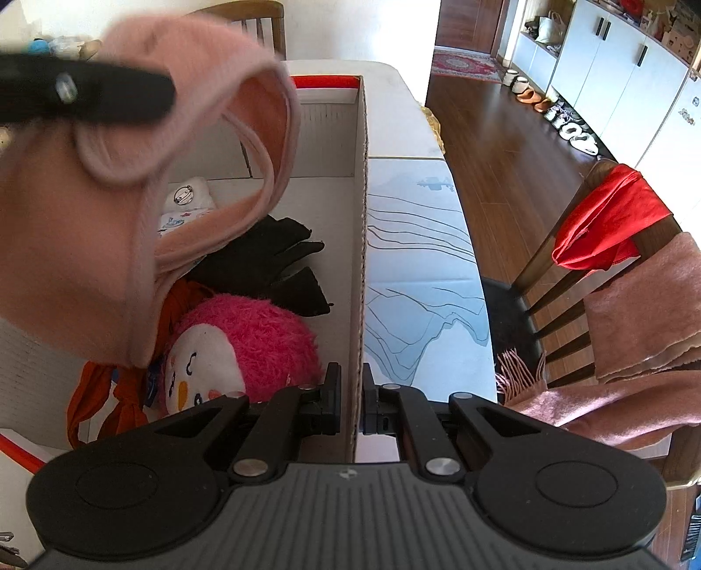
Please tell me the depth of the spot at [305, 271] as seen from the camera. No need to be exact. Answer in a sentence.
Seen from the camera, the spot at [305, 271] lies at a depth of 0.2 m.
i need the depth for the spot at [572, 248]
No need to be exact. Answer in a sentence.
Relative to the camera, the spot at [572, 248] sits at a depth of 0.4 m.
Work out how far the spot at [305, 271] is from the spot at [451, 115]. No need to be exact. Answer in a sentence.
The segment joining the spot at [305, 271] and the spot at [451, 115] has a length of 1.9 m.
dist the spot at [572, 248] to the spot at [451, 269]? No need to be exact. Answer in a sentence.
As the crow flies, the spot at [572, 248] to the spot at [451, 269] is 0.3 m.
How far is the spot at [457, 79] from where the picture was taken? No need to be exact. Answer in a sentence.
Seen from the camera, the spot at [457, 79] lies at a depth of 1.9 m.
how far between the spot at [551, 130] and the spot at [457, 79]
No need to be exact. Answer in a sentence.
A string stretched from the spot at [551, 130] to the spot at [457, 79] would measure 0.8 m.
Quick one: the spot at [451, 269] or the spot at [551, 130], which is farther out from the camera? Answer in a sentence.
Ranking the spot at [551, 130] and the spot at [451, 269] by depth, the farther comes out as the spot at [551, 130].
